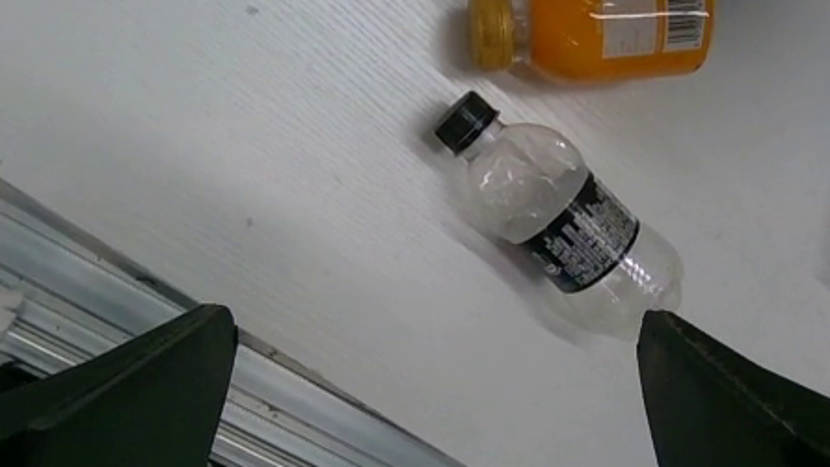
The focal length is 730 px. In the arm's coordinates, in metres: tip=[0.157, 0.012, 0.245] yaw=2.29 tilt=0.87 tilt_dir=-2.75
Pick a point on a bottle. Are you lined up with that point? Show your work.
Bottle: pixel (536, 196)
Spot straight below the gripper: (286, 239)
Offset right in the image ≈ 0.113 m
Offset up in the image ≈ 0.022 m
Image right, in the arm's axes = (cos(yaw), sin(yaw)) = (cos(2.29), sin(2.29)) = (-0.659, 0.752)
Image up, in the arm's axes = (-sin(yaw), cos(yaw)) = (-0.752, -0.659)
Move = offset right × image right + offset up × image up = 0.113 × (-0.659, 0.752) + 0.022 × (-0.752, -0.659) = (-0.091, 0.070) m
New position = tip + move = (0.157, 0.012) + (-0.091, 0.070) = (0.066, 0.082) m
Length of the move = √((-0.091)² + 0.070²) = 0.115 m
Lined up (within 0.02 m)? 0.115 ≥ 0.02, so no
